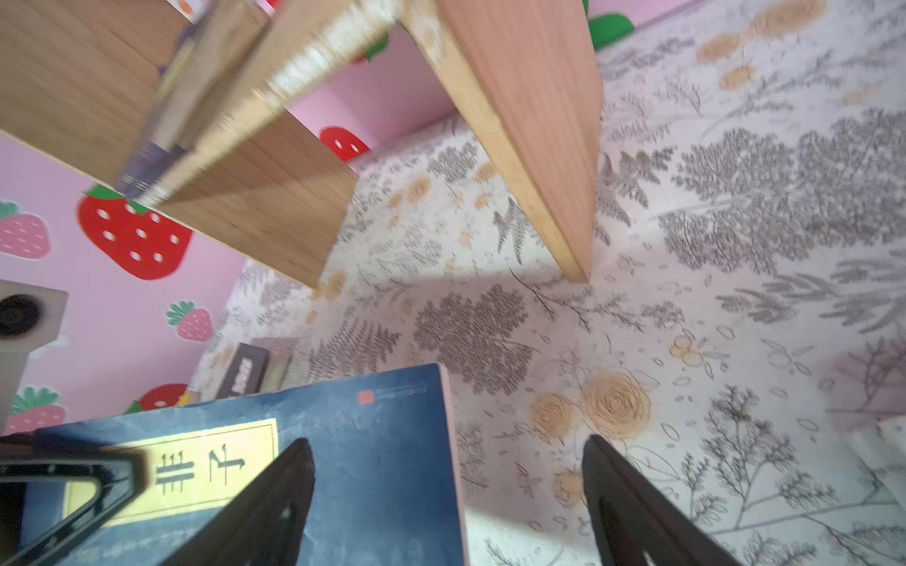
Operator: To slide the navy book at column 375, row 423 horizontally in the image until it touches the yellow label at column 203, row 464, which way does the navy book at column 375, row 423 move, left or right?
A. right B. left
Robot: B.
Operator: From the camera's view, which of the two is not the rightmost: the yellow label at column 203, row 464 or the navy book at column 375, row 423?
A. the navy book B. the yellow label
Robot: B.
